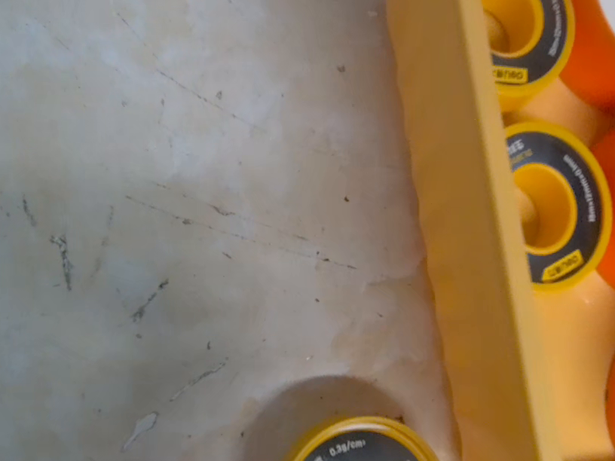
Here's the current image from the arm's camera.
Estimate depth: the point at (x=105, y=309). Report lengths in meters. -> 0.157 meters
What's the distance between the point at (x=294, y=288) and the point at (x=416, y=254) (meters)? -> 0.046 meters
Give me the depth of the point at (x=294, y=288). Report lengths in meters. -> 0.171 meters
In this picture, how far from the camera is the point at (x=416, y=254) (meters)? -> 0.182 meters
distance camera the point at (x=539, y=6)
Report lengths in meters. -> 0.175 meters
